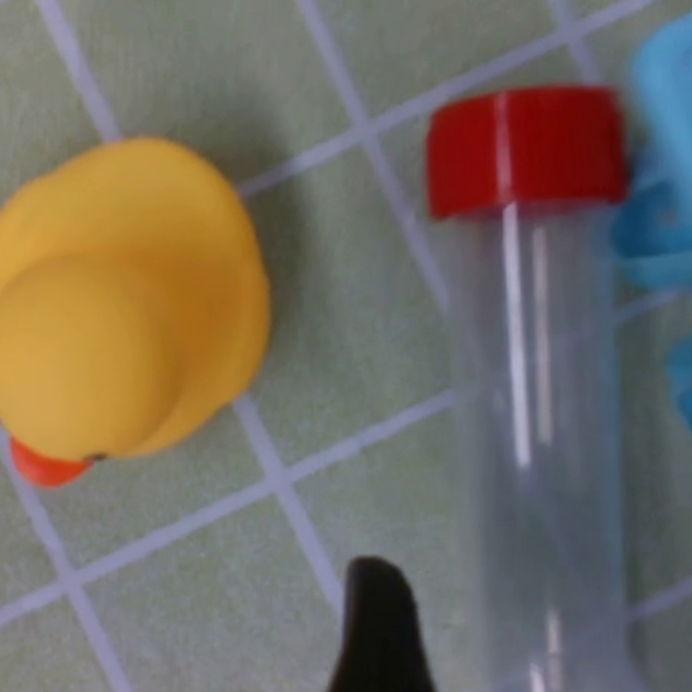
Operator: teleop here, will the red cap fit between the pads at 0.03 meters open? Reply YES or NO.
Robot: YES
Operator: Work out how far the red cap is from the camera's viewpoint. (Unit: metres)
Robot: 0.139 meters
